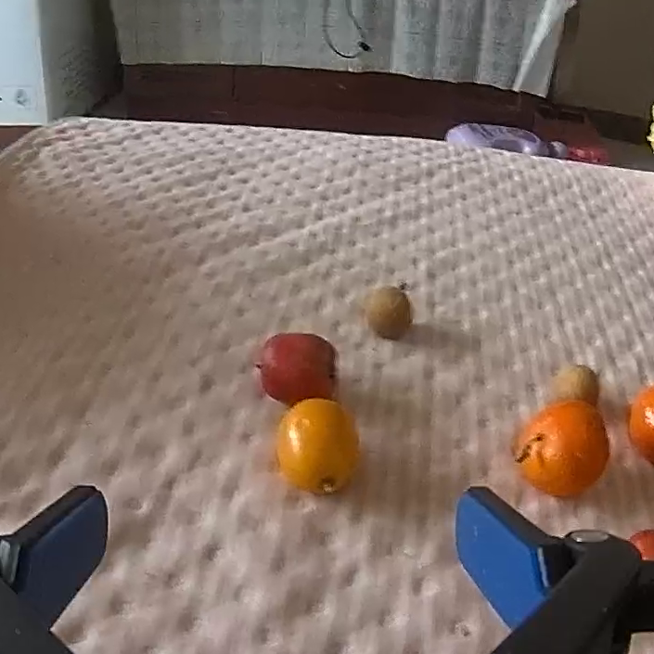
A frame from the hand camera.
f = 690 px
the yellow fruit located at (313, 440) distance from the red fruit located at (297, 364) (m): 0.046
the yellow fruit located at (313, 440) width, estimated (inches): 1.2
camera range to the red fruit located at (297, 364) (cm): 29.5
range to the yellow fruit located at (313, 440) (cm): 25.8
